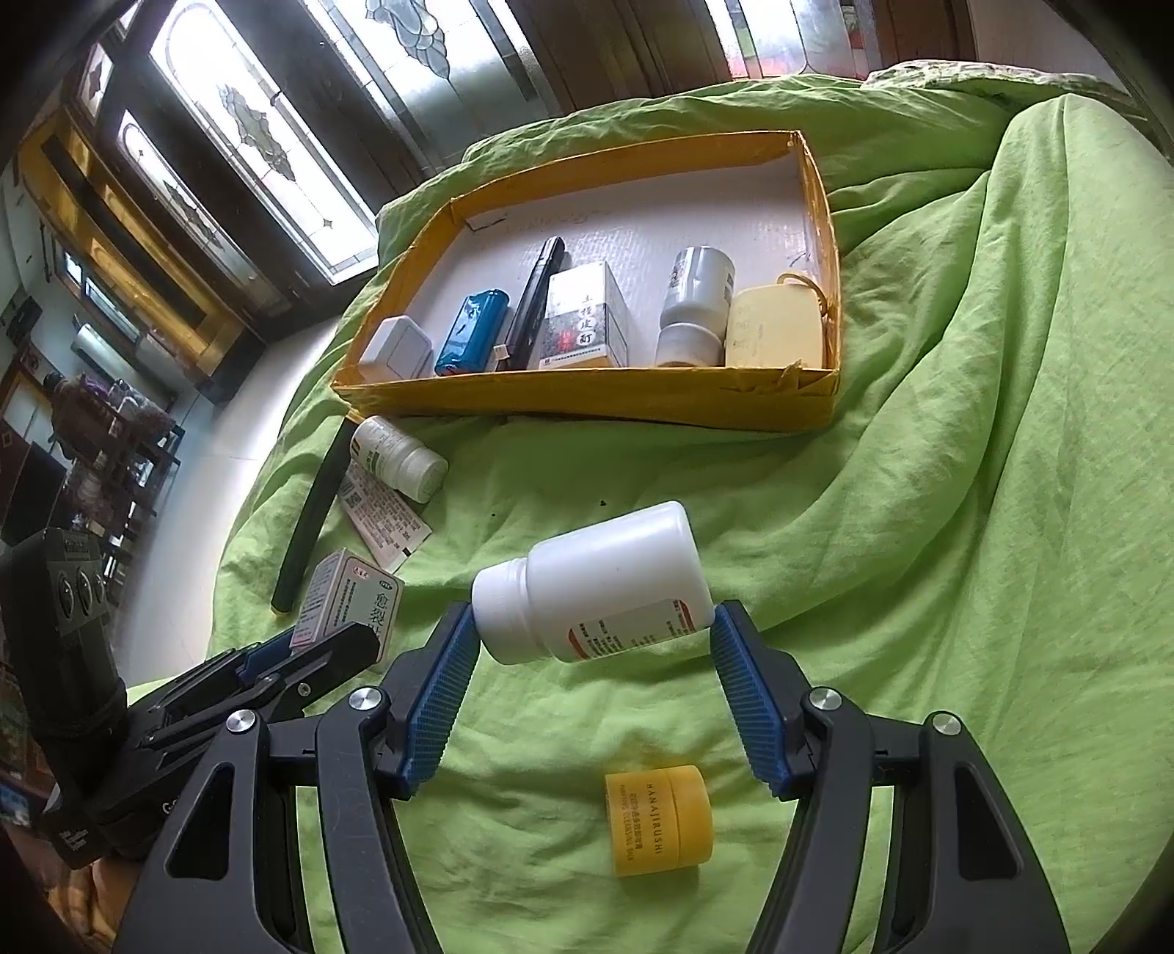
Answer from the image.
Query: Roughly where is the white plastic bottle relative to the camera, in centimeters? Use x right, y down, z forward for the axes and give x, y, z.
Result: (0.2, 2.2, 10.1)
Query: Could you estimate the x, y, z coordinates of the small yellow jar relative to the camera? I'd like them in centimeters, and the axes are x right, y down, z forward.
Result: (2.1, 9.9, 11.2)
